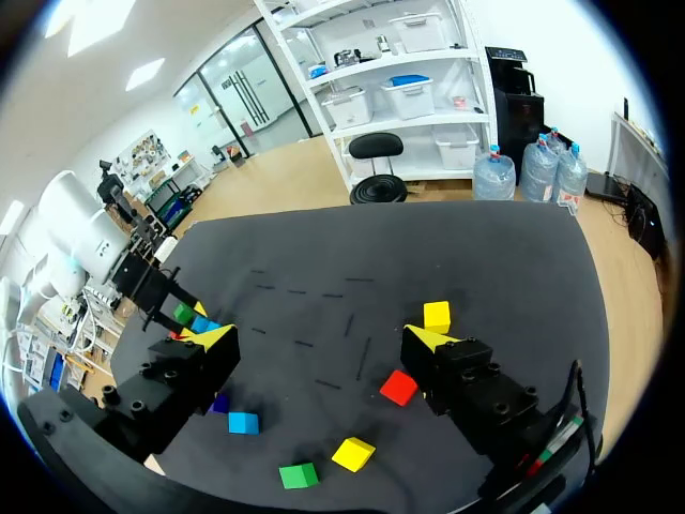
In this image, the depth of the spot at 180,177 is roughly 387 centimetres.
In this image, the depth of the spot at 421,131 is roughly 157 centimetres.
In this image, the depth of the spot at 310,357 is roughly 28 centimetres.
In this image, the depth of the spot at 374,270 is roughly 34 centimetres.
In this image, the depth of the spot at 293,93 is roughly 281 centimetres.
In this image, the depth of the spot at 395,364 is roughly 24 centimetres.
